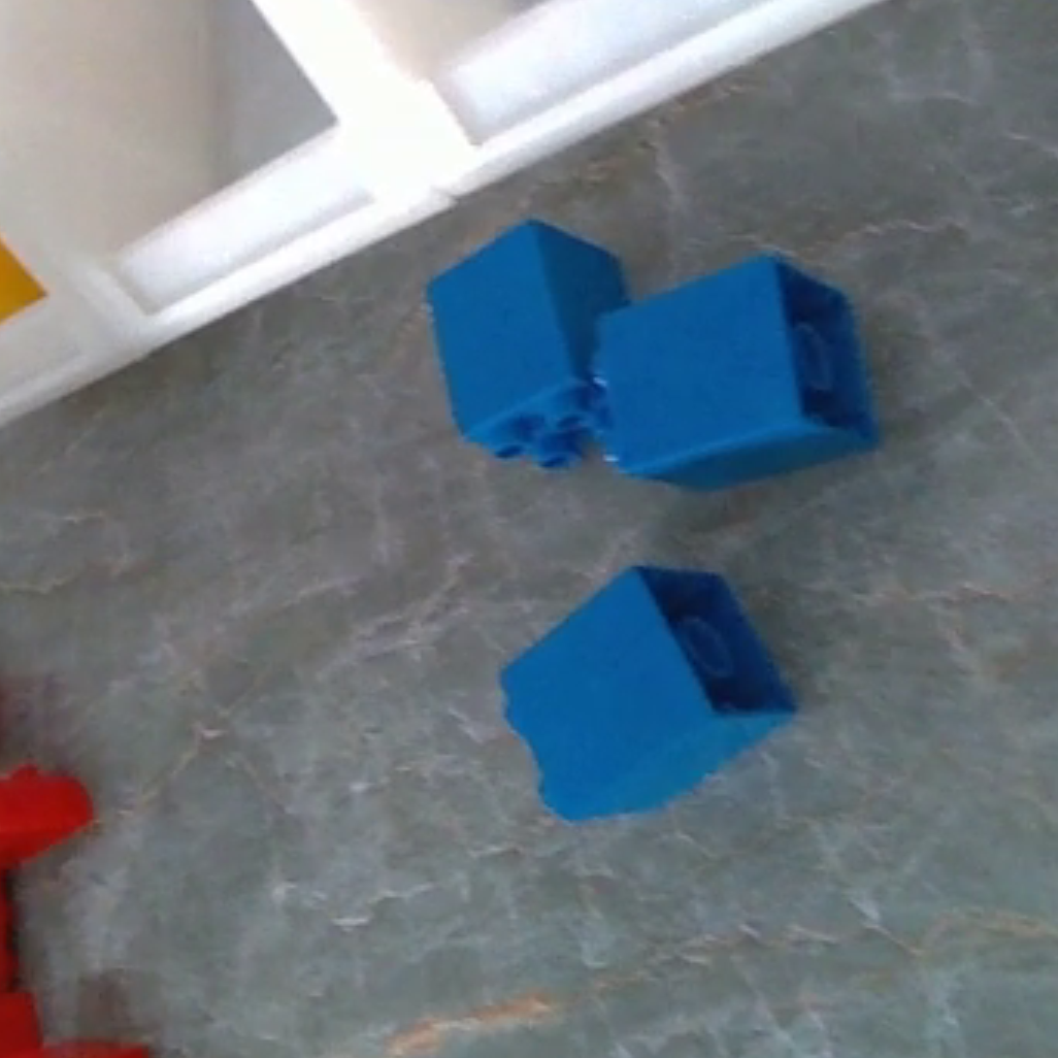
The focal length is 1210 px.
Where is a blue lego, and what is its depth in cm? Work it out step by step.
Position in the image: (651, 685)
Edges: (538, 760), (747, 621)
Apparent size = sqrt((747 - 538)^2 + (760 - 621)^2) = 251 px
Physical size ≈ 4.8 cm
Depth = focal length * physical size / apparent size = 1210 * 4.8 / 251 = 23.1 cm
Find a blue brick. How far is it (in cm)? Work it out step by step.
Position in the image: (734, 382)
Edges: (608, 405), (857, 343)
Apparent size = sqrt((857 - 608)^2 + (405 - 343)^2) = 257 px
Physical size ≈ 4.9 cm
Depth = focal length * physical size / apparent size = 1210 * 4.9 / 257 = 23.1 cm
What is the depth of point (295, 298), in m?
0.350
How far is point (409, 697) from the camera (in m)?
0.293
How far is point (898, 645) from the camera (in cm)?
21.8
